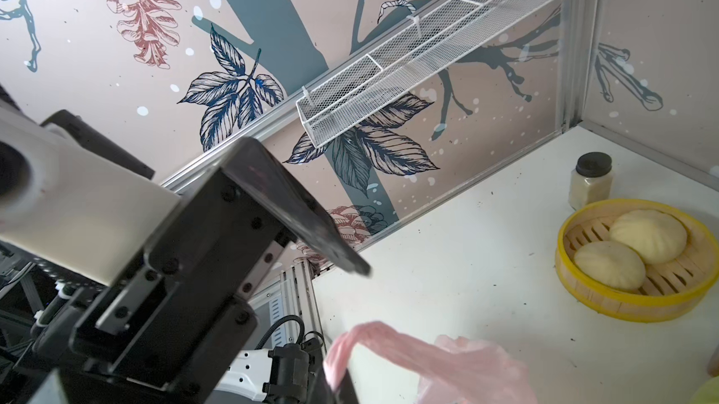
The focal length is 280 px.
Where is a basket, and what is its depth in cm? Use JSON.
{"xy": [585, 228], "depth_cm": 46.0}
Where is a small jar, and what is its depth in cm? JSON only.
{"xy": [590, 184], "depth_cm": 46.0}
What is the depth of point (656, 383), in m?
0.36
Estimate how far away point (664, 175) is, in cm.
49.1
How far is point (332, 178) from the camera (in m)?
0.65
